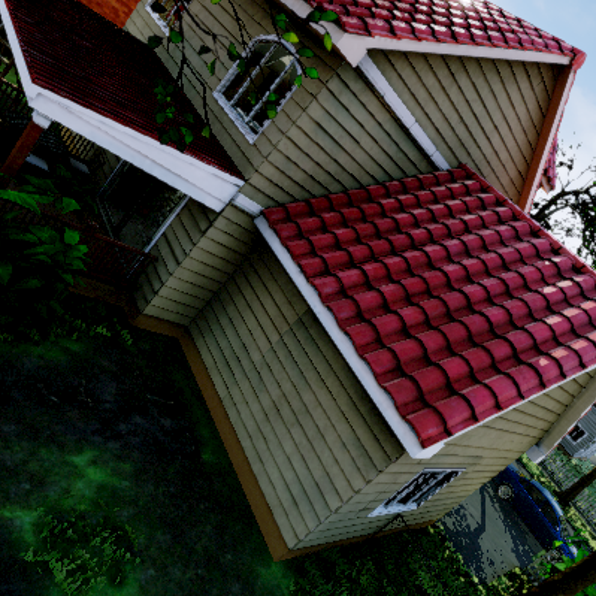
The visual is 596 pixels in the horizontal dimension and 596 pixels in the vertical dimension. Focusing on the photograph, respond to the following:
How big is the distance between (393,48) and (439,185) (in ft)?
10.3

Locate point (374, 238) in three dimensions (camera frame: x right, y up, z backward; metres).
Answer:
(1.41, 1.05, -8.62)

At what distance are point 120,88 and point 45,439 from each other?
5452 millimetres

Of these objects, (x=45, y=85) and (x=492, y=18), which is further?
(x=492, y=18)

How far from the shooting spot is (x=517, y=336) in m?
6.95

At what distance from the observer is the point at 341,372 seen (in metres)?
7.45

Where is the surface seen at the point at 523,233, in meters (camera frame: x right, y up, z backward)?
(4.35, 1.21, -8.92)

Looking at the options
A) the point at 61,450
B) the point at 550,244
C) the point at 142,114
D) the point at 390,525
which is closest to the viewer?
the point at 61,450

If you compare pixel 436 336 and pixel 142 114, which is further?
pixel 142 114

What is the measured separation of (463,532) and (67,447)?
10.8 metres

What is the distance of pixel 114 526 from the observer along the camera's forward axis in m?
5.95

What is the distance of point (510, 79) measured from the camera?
9.50m

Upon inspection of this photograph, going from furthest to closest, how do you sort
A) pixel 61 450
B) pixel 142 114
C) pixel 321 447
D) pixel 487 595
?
pixel 487 595 > pixel 142 114 > pixel 321 447 > pixel 61 450

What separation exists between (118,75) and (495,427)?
28.8 feet

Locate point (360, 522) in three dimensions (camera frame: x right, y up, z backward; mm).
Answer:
(1106, -3899, -7922)

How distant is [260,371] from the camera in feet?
28.1

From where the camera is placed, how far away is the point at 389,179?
9.92 m

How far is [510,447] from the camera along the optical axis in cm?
943

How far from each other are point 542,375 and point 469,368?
106 cm

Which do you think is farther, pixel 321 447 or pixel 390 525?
pixel 390 525

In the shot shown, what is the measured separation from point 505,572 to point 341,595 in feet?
25.2

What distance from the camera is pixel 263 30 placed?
9.47 meters

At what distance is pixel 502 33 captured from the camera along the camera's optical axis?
8672mm
